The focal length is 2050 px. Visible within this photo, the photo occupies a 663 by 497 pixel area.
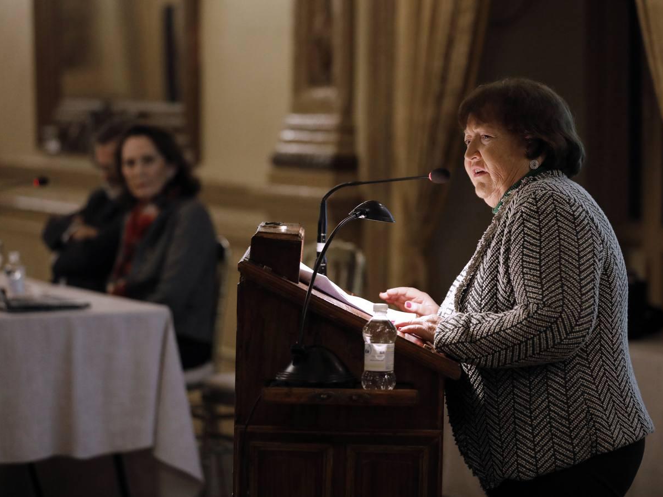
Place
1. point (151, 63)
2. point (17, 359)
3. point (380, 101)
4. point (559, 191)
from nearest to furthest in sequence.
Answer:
point (559, 191) → point (17, 359) → point (380, 101) → point (151, 63)

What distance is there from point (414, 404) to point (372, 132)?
613 centimetres

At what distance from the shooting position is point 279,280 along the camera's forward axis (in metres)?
3.91

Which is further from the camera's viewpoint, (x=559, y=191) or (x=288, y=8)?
(x=288, y=8)

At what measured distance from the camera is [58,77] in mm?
15478

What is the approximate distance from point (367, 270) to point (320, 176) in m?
0.56

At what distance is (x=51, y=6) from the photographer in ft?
50.4

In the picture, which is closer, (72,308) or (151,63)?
(72,308)

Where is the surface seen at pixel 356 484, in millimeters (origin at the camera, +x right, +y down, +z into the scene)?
(48, 460, 3992)

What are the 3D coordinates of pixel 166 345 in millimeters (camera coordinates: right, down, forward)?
(-629, 369, 7793)

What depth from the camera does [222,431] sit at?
35.2ft

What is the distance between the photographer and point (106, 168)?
1091 cm

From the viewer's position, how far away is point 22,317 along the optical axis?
7.33 metres

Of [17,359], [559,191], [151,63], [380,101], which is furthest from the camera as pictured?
[151,63]

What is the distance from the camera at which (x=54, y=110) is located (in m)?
15.5

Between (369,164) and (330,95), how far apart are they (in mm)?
585

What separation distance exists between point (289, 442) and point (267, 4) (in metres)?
7.63

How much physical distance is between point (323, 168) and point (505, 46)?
121 centimetres

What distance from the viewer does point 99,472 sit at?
8.73 metres

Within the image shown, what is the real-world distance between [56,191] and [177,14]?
9.45 ft

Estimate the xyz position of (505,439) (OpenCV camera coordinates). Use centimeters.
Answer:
(34, 38, 404)

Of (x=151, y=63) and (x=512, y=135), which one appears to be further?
(x=151, y=63)

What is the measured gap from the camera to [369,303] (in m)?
4.43
